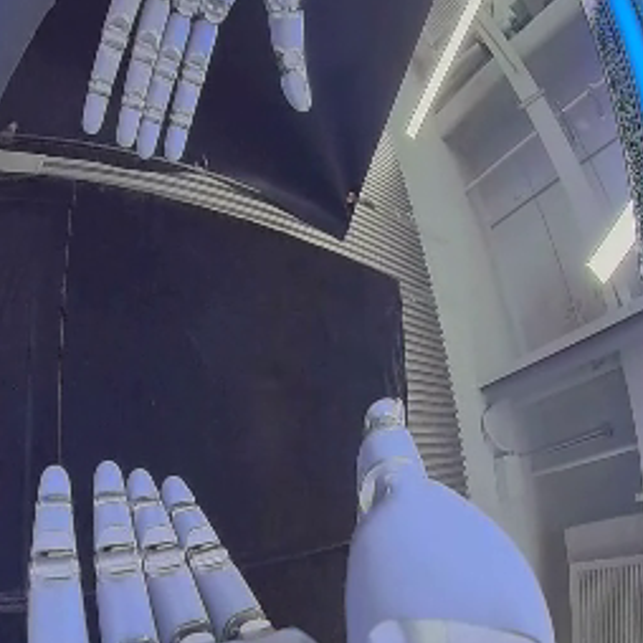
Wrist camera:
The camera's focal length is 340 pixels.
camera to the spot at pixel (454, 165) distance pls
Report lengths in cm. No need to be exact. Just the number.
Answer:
277
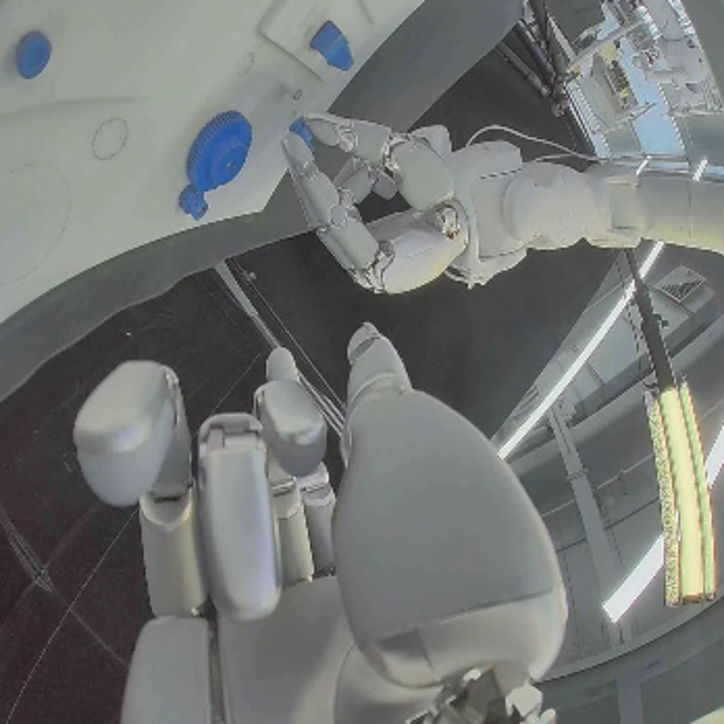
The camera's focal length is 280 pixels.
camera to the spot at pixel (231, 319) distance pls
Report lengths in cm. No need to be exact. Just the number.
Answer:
83
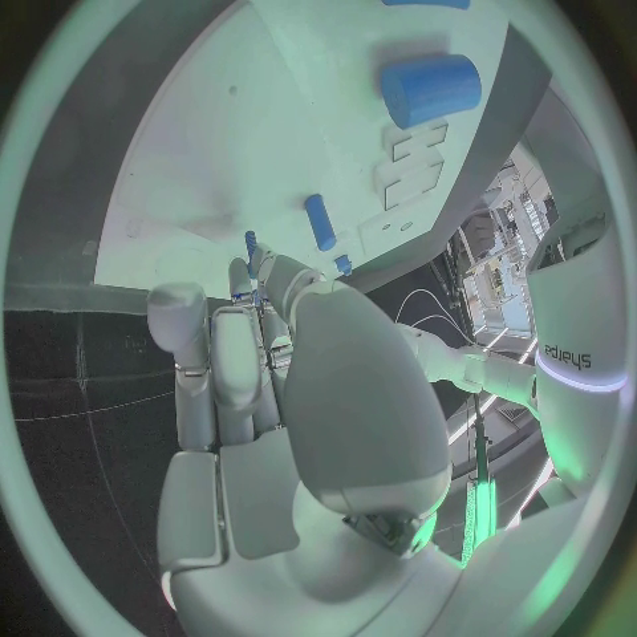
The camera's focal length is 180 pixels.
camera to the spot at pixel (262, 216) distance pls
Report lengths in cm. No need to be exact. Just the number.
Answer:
16
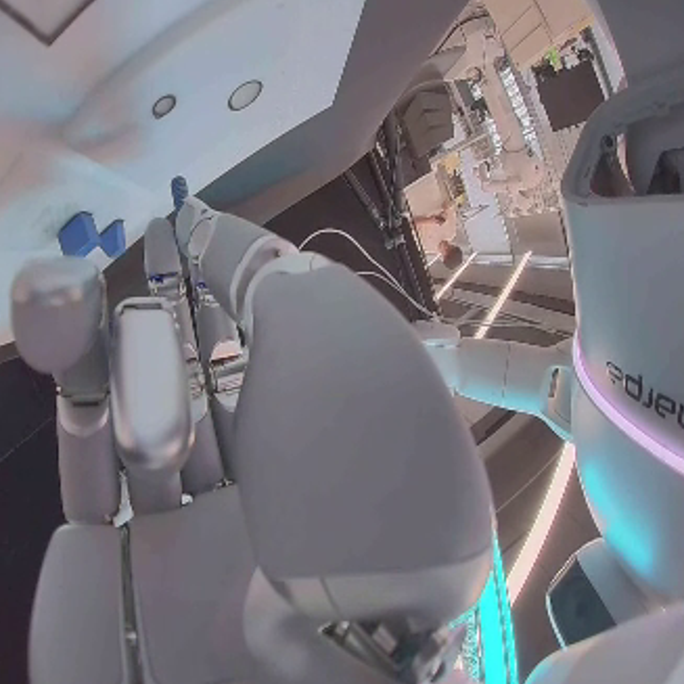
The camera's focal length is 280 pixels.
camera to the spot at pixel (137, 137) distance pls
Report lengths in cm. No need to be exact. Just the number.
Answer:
10
